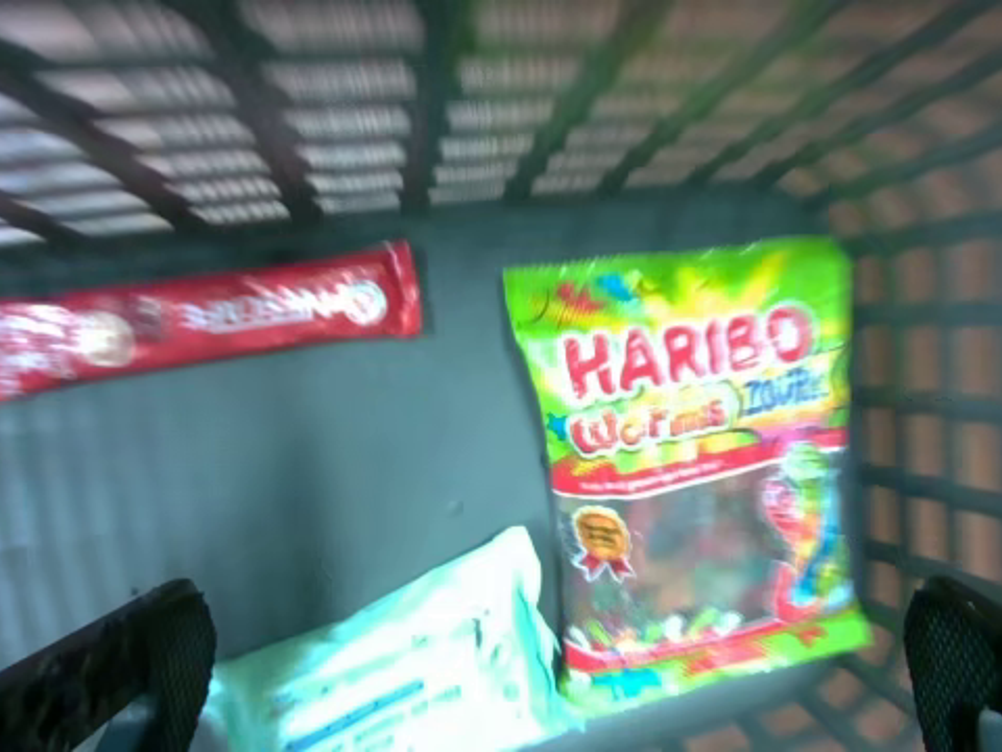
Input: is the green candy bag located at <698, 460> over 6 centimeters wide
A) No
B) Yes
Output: B
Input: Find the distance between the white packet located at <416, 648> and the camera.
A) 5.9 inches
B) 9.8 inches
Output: B
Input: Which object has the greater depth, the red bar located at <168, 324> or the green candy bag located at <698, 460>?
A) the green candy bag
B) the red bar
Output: A
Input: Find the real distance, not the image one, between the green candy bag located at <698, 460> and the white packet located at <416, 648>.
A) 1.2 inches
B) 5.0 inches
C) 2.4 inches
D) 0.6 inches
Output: B
